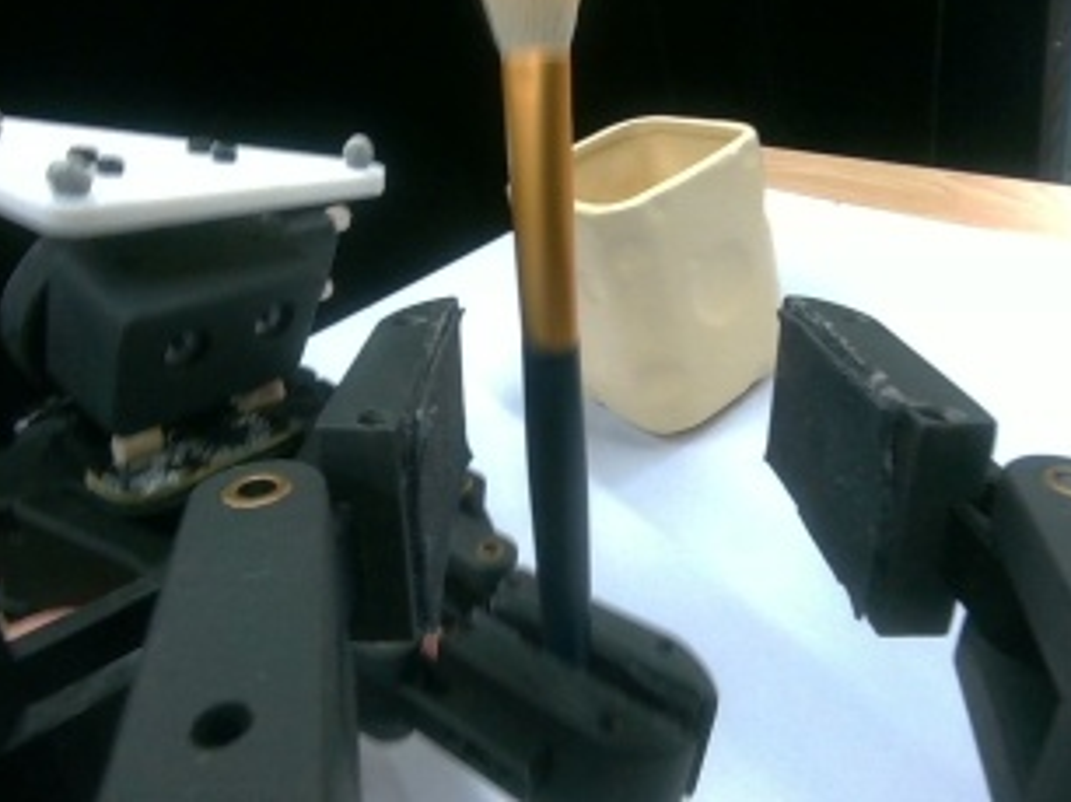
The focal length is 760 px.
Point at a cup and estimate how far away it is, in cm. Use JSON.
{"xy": [677, 271], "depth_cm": 28.2}
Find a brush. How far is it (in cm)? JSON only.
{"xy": [519, 5], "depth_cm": 8.5}
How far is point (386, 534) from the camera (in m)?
0.073
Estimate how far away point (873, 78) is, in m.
1.337
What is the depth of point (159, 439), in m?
0.146
